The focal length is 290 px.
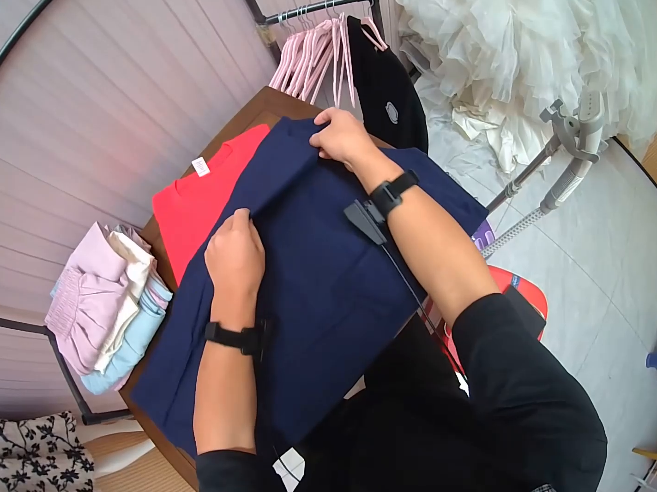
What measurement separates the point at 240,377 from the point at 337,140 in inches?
12.69

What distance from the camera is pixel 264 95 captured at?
22.67 inches

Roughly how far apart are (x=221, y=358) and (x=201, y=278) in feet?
0.612

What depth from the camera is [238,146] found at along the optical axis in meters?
0.522

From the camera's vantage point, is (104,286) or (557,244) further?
(557,244)

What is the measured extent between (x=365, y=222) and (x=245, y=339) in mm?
209

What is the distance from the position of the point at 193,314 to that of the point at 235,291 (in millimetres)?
166

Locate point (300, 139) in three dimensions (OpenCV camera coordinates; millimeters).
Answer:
(-44, -173, 443)

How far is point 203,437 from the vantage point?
0.860 feet

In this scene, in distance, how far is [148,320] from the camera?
0.428 metres

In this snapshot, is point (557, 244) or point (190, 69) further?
point (557, 244)

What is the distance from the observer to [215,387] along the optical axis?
0.284m

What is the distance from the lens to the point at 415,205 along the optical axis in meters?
0.326

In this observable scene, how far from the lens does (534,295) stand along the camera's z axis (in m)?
0.605

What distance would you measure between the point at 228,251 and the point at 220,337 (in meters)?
0.104

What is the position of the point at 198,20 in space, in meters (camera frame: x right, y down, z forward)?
(-0.257, -0.461, 0.398)

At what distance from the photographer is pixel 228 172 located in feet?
1.632

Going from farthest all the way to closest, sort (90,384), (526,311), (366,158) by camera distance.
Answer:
(526,311)
(90,384)
(366,158)

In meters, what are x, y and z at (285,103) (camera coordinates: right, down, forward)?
(-0.092, -0.313, 0.567)

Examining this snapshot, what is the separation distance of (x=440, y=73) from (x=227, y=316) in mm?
1162

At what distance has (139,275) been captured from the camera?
410 mm

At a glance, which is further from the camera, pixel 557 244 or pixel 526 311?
pixel 557 244

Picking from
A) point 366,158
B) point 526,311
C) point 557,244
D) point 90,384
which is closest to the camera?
point 366,158
